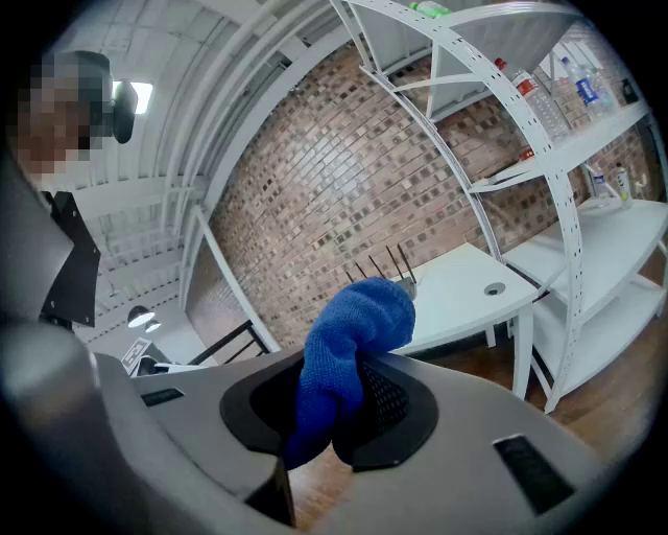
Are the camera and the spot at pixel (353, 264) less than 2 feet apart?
nope
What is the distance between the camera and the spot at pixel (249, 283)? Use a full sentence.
The camera sees the spot at pixel (249, 283) at a depth of 5.7 feet.
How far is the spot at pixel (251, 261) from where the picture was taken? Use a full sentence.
From where the picture was taken, the spot at pixel (251, 261) is about 5.3 feet away.
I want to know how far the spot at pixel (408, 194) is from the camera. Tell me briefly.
The depth of the spot at pixel (408, 194) is 2.6 feet.
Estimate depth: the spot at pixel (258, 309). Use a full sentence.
Looking through the camera, the spot at pixel (258, 309) is about 6.0 feet away.
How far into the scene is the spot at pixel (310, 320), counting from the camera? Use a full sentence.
Looking through the camera, the spot at pixel (310, 320) is about 4.8 feet away.
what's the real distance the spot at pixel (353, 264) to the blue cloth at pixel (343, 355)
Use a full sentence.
Measured in 3D, the distance from the spot at pixel (353, 264) to the blue cloth at pixel (343, 355) is 3.4 feet.
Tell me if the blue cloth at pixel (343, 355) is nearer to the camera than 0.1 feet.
nope
